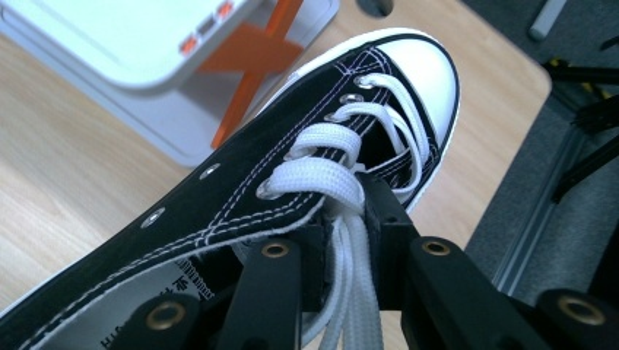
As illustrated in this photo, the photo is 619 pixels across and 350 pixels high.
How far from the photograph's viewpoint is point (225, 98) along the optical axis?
1.035 ft

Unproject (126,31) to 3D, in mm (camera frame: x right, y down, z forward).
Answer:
(-75, -59, 129)

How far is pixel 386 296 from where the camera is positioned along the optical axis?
3.12 inches

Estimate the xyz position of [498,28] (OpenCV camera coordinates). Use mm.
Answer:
(808, -624, 1342)

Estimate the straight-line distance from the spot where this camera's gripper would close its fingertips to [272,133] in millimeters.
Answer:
34

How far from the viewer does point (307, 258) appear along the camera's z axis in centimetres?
7.8

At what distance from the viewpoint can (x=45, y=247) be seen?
0.269 metres

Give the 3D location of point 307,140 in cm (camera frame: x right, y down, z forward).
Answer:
(-0.1, -1.1, 10.6)

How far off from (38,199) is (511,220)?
4.217 ft

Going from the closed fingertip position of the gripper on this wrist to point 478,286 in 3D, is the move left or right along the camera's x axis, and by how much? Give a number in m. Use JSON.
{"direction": "right", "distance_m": 0.023}

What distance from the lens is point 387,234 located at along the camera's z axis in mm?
76

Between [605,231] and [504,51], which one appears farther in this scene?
[605,231]

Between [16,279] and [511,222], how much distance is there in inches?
50.84

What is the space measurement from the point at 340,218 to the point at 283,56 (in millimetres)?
233

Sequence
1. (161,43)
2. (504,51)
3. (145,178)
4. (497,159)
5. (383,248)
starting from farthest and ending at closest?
(504,51), (497,159), (145,178), (161,43), (383,248)

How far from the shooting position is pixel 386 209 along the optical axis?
0.272 ft

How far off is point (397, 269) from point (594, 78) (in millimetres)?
1536

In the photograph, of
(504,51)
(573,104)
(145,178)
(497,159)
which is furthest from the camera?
(573,104)

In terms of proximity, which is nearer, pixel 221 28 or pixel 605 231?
pixel 221 28

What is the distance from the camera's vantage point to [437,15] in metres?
0.396

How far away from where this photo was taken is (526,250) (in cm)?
111.2

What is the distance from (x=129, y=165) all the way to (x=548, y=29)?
66.73 inches

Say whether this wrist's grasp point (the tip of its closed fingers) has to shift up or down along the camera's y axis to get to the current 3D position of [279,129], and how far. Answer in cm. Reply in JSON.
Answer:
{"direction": "up", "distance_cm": 2.5}

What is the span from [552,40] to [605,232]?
839 mm

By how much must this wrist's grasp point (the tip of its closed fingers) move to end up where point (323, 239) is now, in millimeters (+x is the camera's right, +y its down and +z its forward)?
(-5, 10, -32)

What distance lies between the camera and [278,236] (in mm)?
81

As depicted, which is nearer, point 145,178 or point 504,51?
point 145,178
